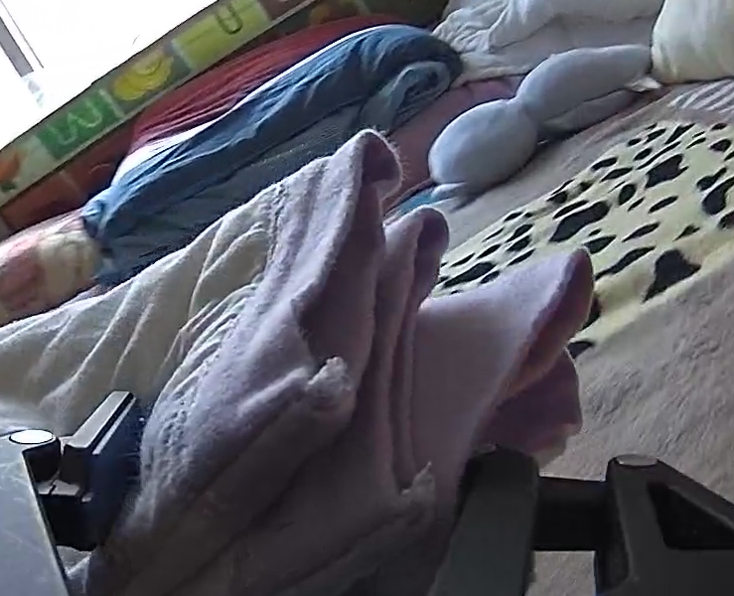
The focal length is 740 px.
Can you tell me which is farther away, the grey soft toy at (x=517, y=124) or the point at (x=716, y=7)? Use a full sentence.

Given the grey soft toy at (x=517, y=124) and the point at (x=716, y=7), the farther one from the lens is the grey soft toy at (x=517, y=124).

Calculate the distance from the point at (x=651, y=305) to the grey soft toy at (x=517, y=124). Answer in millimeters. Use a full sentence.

The direct distance between the point at (x=651, y=305) and the grey soft toy at (x=517, y=124) works out to 408 mm.

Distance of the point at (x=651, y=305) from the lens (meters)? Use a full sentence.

Measured from the camera, the point at (x=651, y=305) is 0.34 m away.

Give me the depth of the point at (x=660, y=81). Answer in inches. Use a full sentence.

Measured from the camera, the point at (x=660, y=81) is 26 in away.

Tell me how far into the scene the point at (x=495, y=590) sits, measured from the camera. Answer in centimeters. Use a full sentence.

Measured from the camera, the point at (x=495, y=590) is 7 cm away.

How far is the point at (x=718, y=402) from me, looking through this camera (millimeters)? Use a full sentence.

The z-distance from the camera to the point at (x=718, y=402) is 250 mm.

